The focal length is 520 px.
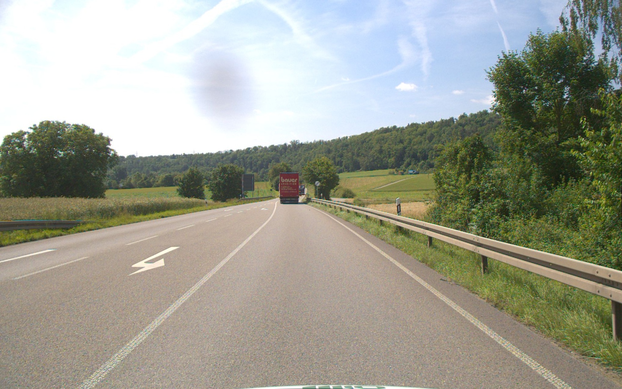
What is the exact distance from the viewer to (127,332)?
19.0 feet

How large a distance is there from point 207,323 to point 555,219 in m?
14.0

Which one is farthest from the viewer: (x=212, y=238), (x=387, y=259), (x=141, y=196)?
(x=141, y=196)

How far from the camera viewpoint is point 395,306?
7.07 metres

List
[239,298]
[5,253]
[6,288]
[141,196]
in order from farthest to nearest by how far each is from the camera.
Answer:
[141,196] → [5,253] → [6,288] → [239,298]

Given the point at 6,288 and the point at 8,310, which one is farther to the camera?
the point at 6,288

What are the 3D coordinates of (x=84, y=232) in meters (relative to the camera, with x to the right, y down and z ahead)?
(-9.55, 1.63, 21.59)

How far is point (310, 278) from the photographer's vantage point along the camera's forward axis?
31.0 ft

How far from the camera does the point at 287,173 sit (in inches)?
2669

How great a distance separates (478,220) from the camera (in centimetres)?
2028

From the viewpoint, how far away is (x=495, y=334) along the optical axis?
5.72 meters

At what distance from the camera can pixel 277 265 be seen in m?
11.0

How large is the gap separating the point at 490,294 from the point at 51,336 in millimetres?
5800

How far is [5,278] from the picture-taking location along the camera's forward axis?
9.77m

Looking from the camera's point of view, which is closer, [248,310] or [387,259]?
[248,310]

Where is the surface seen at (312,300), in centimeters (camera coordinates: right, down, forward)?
(-5, 150, 756)

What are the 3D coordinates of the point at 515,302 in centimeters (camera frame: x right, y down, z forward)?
(274, 145, 718)

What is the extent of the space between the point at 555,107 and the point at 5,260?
81.7 feet

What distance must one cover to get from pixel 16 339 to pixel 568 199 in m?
19.9

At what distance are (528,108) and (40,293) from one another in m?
24.0

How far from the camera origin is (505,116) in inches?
1037

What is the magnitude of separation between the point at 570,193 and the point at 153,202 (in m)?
28.7

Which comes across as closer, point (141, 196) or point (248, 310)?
point (248, 310)
